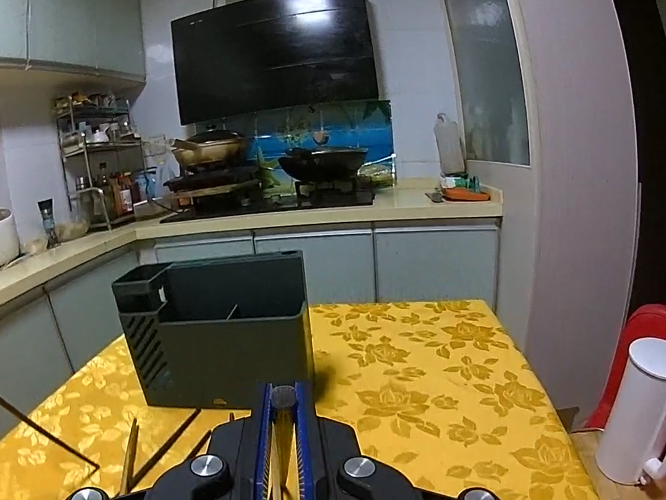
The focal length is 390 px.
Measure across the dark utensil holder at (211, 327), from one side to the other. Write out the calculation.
Real size: about 17.1 cm
Edge pixels: (207, 259), (220, 407)
Apparent size = sqrt((220 - 207)^2 + (407 - 259)^2) = 149 px
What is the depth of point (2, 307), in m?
0.745
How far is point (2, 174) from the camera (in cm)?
108.3
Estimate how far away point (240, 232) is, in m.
1.188
